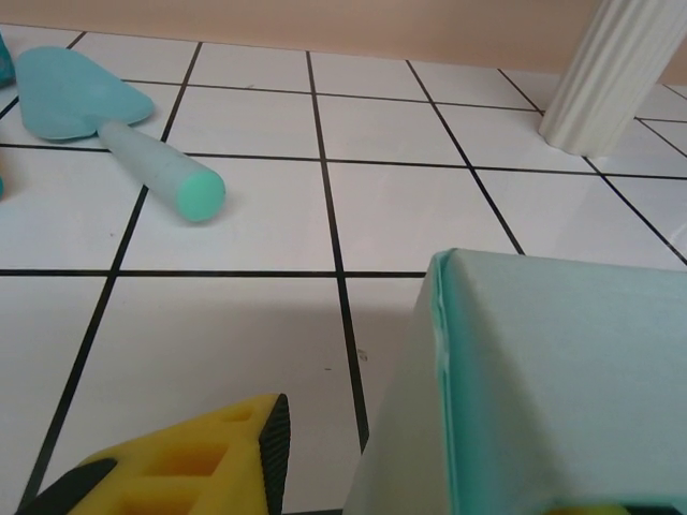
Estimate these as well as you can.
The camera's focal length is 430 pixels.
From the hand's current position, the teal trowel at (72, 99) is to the left.
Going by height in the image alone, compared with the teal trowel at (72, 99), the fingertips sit lower.
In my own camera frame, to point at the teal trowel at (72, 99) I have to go up.
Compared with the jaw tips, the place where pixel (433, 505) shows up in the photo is lower.
